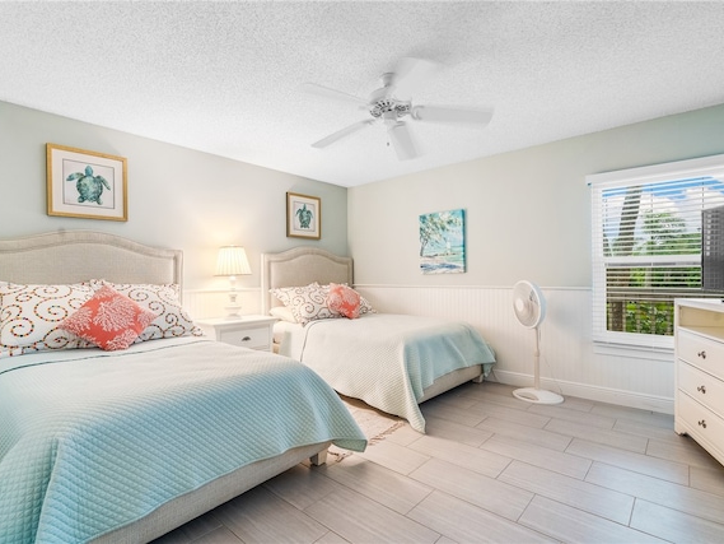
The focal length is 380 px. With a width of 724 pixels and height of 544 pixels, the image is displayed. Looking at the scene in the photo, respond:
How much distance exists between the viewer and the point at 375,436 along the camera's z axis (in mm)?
2551

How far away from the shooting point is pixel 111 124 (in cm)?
285

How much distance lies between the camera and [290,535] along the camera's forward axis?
5.15ft

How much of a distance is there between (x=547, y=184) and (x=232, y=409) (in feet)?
10.7

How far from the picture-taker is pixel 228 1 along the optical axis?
1.60 meters

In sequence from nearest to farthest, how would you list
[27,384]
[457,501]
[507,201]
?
[27,384] < [457,501] < [507,201]

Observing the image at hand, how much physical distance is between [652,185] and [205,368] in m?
3.50

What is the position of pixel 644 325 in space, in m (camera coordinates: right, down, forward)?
(2.30, 0.44, 3.17)

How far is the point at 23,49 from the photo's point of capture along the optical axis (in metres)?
1.88

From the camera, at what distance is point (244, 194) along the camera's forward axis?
12.8ft

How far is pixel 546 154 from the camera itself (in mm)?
3511

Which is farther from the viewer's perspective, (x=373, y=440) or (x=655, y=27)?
(x=373, y=440)

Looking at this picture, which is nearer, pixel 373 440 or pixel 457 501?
pixel 457 501

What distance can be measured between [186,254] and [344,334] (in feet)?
5.40

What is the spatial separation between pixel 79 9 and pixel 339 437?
2.41m

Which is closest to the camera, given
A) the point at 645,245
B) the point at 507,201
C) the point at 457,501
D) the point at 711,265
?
the point at 457,501

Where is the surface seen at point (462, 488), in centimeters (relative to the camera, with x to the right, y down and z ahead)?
(51, 110, 194)

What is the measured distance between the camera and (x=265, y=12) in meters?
1.67

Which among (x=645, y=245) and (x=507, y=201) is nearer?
(x=645, y=245)

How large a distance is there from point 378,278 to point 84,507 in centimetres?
382

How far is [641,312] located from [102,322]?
3949 mm

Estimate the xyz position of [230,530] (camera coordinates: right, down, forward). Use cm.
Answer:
(-57, 111, 160)

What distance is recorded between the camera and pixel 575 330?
133 inches
